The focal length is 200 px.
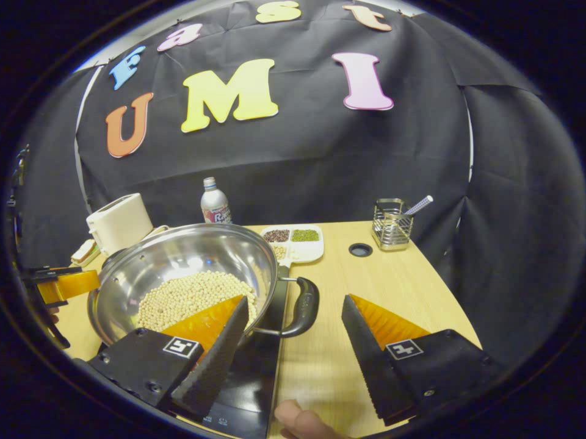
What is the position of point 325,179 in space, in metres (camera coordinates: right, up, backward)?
(0.108, 0.151, -0.635)

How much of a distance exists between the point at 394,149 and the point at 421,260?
1.388ft

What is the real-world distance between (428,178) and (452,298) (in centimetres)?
51.0

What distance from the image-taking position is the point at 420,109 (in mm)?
463

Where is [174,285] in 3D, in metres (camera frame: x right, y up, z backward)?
(-0.199, -0.125, -0.270)

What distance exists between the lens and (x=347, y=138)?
563mm

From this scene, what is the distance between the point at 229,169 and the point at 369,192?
0.493 m

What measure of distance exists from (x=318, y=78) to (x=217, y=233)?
61.2 centimetres

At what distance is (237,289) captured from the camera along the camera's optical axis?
262 mm

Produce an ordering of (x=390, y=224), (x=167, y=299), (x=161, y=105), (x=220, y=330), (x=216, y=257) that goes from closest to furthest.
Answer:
(x=220, y=330) < (x=167, y=299) < (x=216, y=257) < (x=390, y=224) < (x=161, y=105)

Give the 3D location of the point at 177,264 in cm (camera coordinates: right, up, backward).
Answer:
(-21.2, -9.3, -30.8)

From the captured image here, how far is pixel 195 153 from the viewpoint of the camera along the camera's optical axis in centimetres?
61.6

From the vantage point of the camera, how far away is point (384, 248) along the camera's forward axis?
1.291 ft

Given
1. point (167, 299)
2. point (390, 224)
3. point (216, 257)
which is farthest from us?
point (390, 224)

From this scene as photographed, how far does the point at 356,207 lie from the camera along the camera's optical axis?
666 mm

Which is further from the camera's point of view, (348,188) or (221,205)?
(348,188)

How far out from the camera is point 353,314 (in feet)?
0.365

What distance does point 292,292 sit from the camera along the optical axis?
30.9cm

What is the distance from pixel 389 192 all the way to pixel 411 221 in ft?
0.969

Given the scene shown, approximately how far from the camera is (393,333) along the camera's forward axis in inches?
3.13

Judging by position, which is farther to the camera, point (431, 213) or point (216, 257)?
point (431, 213)

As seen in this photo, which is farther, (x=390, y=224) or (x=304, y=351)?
(x=390, y=224)

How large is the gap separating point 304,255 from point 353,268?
0.105 metres
